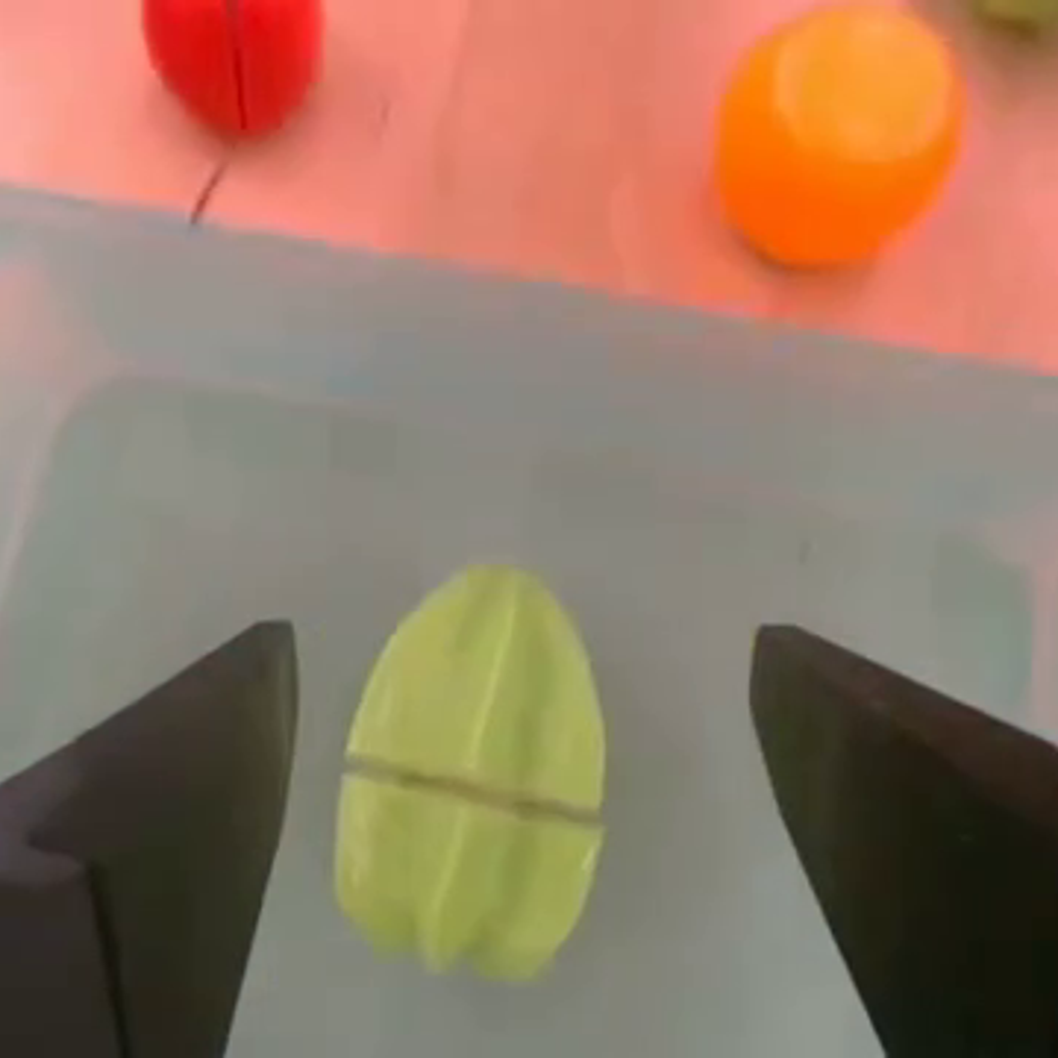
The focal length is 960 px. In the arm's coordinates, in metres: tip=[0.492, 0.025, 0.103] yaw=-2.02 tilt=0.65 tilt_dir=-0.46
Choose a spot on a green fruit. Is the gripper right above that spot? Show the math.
Green fruit: pixel (468, 833)
Going straight down, the gripper lands at: (470, 733)
Error right in the image ≈ -0.001 m
Error up in the image ≈ -0.017 m
Image right, in the arm's axes = (cos(yaw), sin(yaw)) = (cos(-2.02), sin(-2.02)) = (-0.434, -0.901)
Image up, in the arm's axes = (-sin(yaw), cos(yaw)) = (0.901, -0.434)
Move = error right * image right + error up * image up = -0.001 * (-0.434, -0.901) + (-0.017) * (0.901, -0.434) = (-0.015, 0.008) m
Goal = tip + move = (0.492, 0.025) + (-0.015, 0.008) = (0.477, 0.033) m
Distance to move = sqrt((-0.015)^2 + 0.008^2) = 0.017 m
Lined up (within 0.02 m)? 0.017 < 0.02, so yes
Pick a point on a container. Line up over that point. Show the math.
Container: pixel (180, 430)
Going straight down, the gripper lands at: (470, 733)
Error right in the image ≈ -0.066 m
Error up in the image ≈ 0.073 m
Image right, in the arm's axes = (cos(yaw), sin(yaw)) = (cos(-2.02), sin(-2.02)) = (-0.434, -0.901)
Image up, in the arm's axes = (-sin(yaw), cos(yaw)) = (0.901, -0.434)
Move = error right * image right + error up * image up = -0.066 * (-0.434, -0.901) + 0.073 * (0.901, -0.434) = (0.094, 0.028) m
Goal = tip + move = (0.492, 0.025) + (0.094, 0.028) = (0.586, 0.053) m
Distance to move = sqrt(0.094^2 + 0.028^2) = 0.098 m
Lined up before the move (within 0.02 m)? 0.098 >= 0.02, so no
